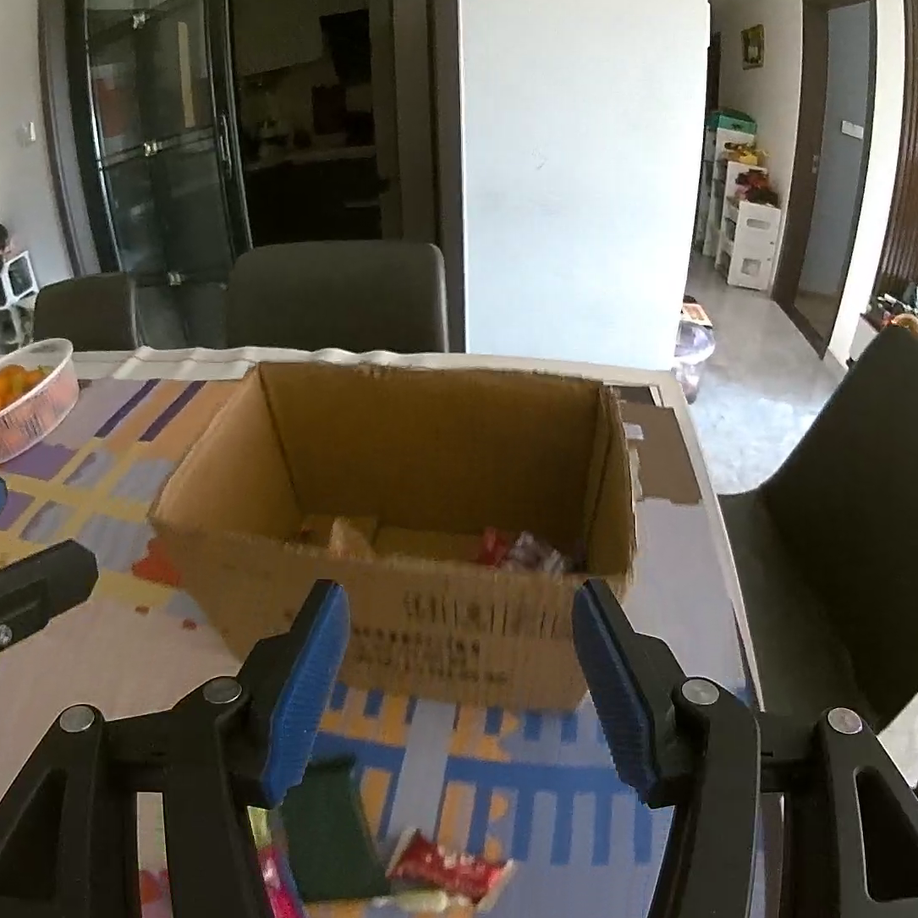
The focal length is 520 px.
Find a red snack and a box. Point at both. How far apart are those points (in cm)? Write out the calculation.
Red snack: pixel (469, 876), depth: about 19.8 cm
Box: pixel (431, 457), depth: about 35.6 cm
Difference across the image: about 21.1 cm
Depth difference = 35.6 - 19.8 = 15.8 cm
Total distance = sqrt(difference across the image^2 + depth difference^2) = sqrt(21.1^2 + 15.8^2) = 26.4 cm
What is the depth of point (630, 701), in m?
0.08
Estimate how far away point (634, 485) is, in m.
0.23
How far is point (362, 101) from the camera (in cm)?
286.8
